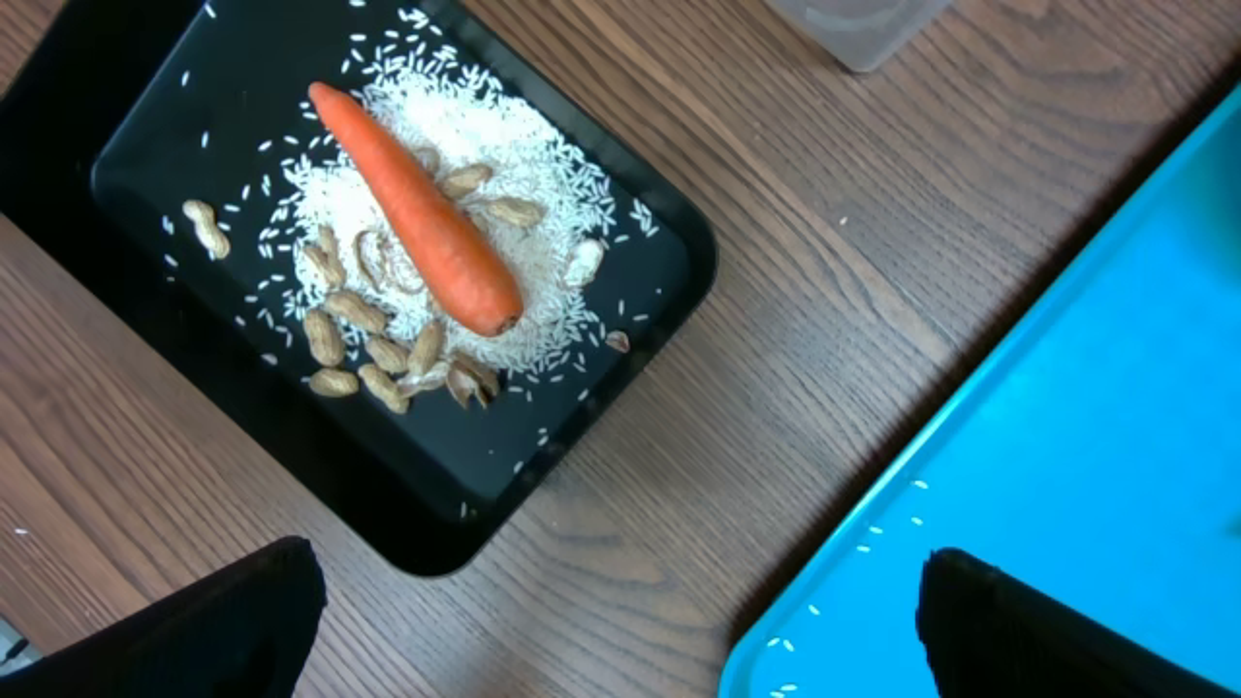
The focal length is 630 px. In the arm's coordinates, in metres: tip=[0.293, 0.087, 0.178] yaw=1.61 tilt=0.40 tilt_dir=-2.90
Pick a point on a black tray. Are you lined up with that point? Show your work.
Black tray: at (105, 161)
Where the gripper would land: (656, 403)
Error right in the picture ≈ -0.255 m
Error up in the picture ≈ 0.108 m
Picture right, in the arm's axes = (cos(yaw), sin(yaw)) = (cos(1.61), sin(1.61)) = (-0.039, 0.999)
Picture up, in the arm's axes = (-sin(yaw), cos(yaw)) = (-0.999, -0.039)
Move = error right × picture right + error up × picture up = -0.255 × (-0.039, 0.999) + 0.108 × (-0.999, -0.039) = (-0.098, -0.259) m
Goal = tip + move = (0.293, 0.087) + (-0.098, -0.259) = (0.195, -0.172) m
Length of the move = √((-0.098)² + (-0.259)²) = 0.277 m
Lined up (within 0.02 m)? 0.277 ≥ 0.02, so no
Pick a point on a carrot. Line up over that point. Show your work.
Carrot: at (472, 284)
Where the gripper would land: (656, 403)
Error right in the picture ≈ -0.068 m
Error up in the picture ≈ 0.050 m
Picture right, in the arm's axes = (cos(yaw), sin(yaw)) = (cos(1.61), sin(1.61)) = (-0.039, 0.999)
Picture up, in the arm's axes = (-sin(yaw), cos(yaw)) = (-0.999, -0.039)
Move = error right × picture right + error up × picture up = -0.068 × (-0.039, 0.999) + 0.050 × (-0.999, -0.039) = (-0.047, -0.070) m
Goal = tip + move = (0.293, 0.087) + (-0.047, -0.070) = (0.246, 0.017) m
Length of the move = √((-0.047)² + (-0.070)²) = 0.084 m
Lined up to begin with (within 0.02 m)? 0.084 ≥ 0.02, so no
